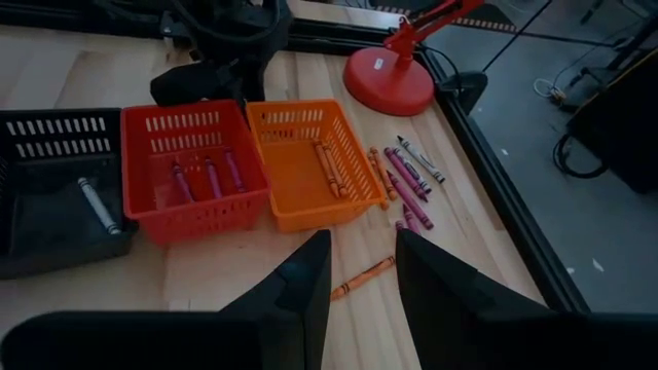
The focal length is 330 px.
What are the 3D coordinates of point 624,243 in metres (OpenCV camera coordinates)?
(1.461, 0.282, 1.650)

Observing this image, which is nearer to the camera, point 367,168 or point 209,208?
point 209,208

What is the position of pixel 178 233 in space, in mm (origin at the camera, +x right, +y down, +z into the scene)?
(-139, 42, 297)

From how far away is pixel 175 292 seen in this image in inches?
11.28

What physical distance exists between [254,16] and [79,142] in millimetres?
218

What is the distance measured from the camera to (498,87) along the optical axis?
7.651ft

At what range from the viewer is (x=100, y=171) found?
34.0 centimetres

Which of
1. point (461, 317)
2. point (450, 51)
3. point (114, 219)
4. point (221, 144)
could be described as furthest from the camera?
point (450, 51)

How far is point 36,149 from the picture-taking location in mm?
324

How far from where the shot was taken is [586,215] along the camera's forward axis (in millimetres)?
1713

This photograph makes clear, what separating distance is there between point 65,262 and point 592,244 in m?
2.001

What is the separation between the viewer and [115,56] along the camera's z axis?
450 mm

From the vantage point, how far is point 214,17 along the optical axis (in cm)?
32.4

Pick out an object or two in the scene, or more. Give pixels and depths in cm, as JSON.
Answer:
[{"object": "stray orange crayon", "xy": [362, 278], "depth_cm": 33.1}]

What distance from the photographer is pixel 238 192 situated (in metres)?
0.358

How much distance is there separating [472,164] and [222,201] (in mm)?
357

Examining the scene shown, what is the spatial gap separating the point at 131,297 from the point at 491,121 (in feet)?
7.106

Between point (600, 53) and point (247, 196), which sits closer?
point (247, 196)
